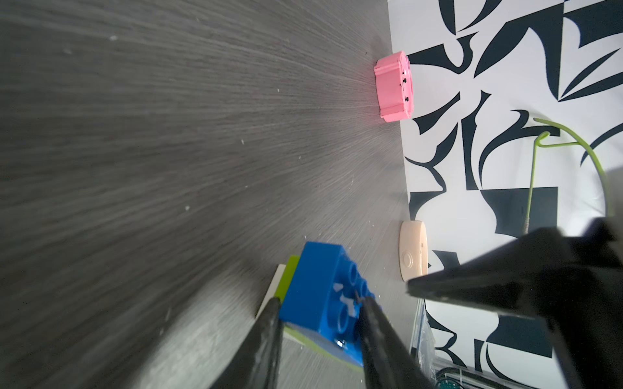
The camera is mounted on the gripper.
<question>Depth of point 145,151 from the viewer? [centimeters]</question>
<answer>around 8.1 cm</answer>
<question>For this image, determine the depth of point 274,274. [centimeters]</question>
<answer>around 13.6 cm</answer>
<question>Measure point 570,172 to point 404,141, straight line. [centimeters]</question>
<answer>around 32.8 cm</answer>
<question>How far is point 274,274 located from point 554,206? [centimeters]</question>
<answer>around 62.8 cm</answer>
